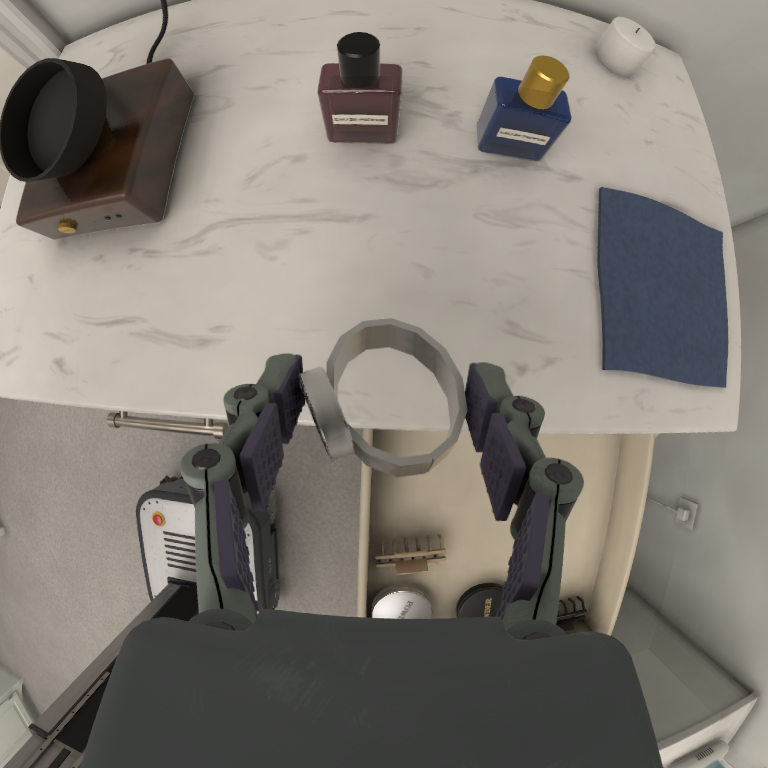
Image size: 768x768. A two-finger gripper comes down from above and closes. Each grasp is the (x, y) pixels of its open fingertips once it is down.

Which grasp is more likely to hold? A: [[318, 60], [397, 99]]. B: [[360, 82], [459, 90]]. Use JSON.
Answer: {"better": "A", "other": "finger_hits_object"}

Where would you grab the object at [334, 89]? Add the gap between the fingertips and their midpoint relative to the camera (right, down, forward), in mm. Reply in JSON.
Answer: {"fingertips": [[311, 77], [408, 75]], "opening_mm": 64, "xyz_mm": [-16, -202, 201]}

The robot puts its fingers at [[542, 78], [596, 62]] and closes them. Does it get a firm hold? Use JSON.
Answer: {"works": false, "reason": "finger_hits_object"}

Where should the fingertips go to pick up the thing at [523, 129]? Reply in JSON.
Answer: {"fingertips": [[496, 63], [582, 118]]}

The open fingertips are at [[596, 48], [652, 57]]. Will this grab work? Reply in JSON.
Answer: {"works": true}

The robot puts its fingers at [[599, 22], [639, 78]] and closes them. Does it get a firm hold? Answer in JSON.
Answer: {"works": true}

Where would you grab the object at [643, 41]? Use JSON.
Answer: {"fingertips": [[595, 28], [650, 71]]}

